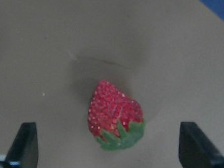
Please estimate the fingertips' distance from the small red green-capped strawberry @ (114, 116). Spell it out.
one centimetre

